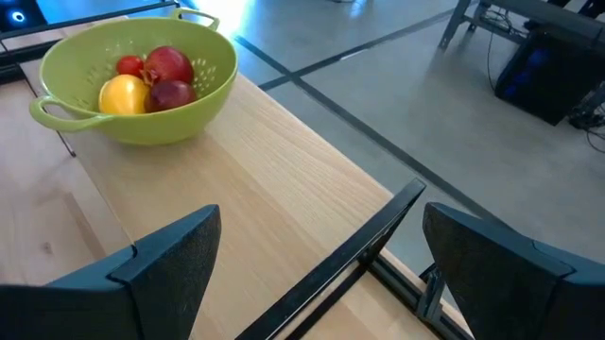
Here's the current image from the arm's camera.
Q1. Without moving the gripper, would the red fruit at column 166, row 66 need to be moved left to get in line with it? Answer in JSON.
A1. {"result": false}

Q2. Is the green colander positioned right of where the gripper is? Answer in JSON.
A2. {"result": false}

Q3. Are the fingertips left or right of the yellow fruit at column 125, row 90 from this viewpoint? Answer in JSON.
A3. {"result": "right"}

